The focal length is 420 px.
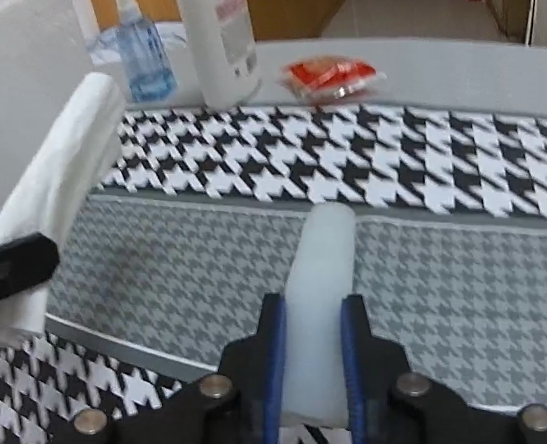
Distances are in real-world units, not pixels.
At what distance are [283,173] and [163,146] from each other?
0.393 ft

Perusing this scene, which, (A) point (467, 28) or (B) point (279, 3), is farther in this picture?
(A) point (467, 28)

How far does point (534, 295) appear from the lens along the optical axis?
170 mm

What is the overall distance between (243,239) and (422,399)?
17.6 cm

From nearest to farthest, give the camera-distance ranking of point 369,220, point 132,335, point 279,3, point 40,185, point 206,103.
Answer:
point 40,185
point 132,335
point 369,220
point 206,103
point 279,3

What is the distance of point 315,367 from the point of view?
11.6 cm

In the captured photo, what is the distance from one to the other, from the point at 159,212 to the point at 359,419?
0.225 m

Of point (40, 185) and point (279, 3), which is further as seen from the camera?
point (279, 3)

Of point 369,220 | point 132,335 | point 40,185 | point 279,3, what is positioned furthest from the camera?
point 279,3

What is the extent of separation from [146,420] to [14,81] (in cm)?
24.1

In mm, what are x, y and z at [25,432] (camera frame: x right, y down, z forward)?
(-130, 110, 166)

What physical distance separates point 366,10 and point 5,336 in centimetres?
329.2

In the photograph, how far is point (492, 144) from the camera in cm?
26.0

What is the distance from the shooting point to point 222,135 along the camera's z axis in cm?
33.0

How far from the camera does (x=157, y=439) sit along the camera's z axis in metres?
0.064

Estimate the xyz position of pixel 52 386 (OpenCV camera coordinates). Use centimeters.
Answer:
(-11.9, 8.8, 18.6)

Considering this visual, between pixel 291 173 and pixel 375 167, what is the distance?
0.056 metres

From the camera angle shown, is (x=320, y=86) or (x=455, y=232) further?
(x=320, y=86)

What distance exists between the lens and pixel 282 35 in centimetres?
193.1

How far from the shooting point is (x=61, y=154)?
149 mm

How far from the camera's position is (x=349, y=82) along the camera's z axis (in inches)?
12.70

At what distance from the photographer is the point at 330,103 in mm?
334

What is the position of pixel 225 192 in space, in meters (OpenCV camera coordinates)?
(-0.032, -0.019, 0.275)
